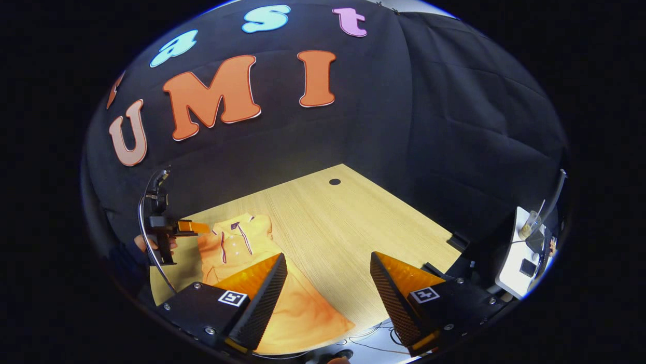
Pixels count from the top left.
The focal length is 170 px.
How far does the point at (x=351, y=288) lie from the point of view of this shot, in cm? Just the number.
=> 32.0
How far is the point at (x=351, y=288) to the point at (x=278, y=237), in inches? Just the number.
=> 11.3
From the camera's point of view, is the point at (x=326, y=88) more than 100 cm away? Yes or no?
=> no
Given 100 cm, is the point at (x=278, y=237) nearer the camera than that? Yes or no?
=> yes
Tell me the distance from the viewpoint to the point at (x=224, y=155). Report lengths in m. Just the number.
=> 0.569
